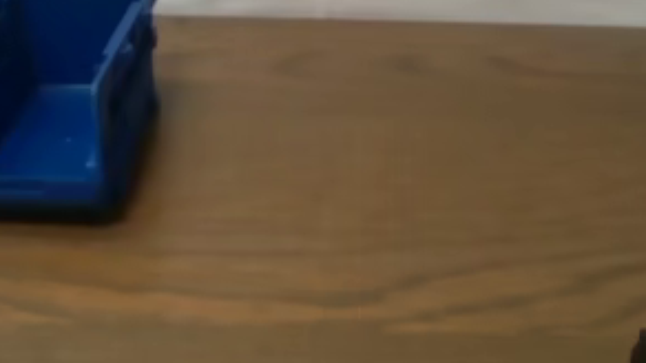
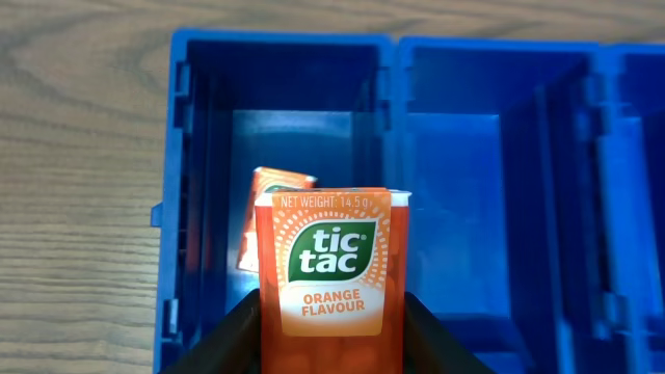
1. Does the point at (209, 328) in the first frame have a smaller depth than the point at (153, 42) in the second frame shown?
No
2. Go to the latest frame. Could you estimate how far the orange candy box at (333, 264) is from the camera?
0.080 m
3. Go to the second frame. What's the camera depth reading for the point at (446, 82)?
0.189 m
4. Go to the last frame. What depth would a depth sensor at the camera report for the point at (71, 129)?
0.222 m
